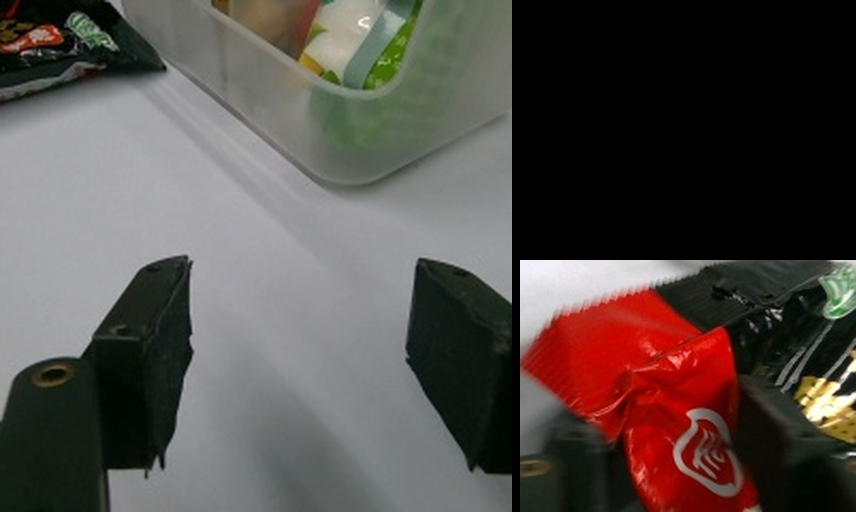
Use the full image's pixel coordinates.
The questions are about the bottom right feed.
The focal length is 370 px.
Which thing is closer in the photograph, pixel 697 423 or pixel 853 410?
pixel 697 423

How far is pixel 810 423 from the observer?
0.078 metres

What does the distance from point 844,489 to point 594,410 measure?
47mm

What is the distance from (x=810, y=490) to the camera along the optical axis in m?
0.073

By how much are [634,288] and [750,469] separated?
88mm

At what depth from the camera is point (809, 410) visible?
110 mm

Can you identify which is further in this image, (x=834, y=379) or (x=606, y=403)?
(x=834, y=379)

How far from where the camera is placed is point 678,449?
0.082 metres

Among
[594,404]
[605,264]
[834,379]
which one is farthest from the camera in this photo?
[605,264]

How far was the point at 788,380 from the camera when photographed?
115 mm

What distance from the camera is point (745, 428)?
3.41 inches

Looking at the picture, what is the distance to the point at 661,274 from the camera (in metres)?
0.153

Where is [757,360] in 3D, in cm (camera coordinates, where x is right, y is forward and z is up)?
(1.9, 11.0, 0.7)

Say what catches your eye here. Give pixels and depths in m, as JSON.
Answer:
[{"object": "packet", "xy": [690, 391], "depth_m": 0.084}]

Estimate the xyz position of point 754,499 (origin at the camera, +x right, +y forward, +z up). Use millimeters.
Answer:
(14, 85, -25)

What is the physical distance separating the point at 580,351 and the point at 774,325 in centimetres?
6.3

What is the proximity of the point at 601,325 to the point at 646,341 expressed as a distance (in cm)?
1.1

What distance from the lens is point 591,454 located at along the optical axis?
68mm
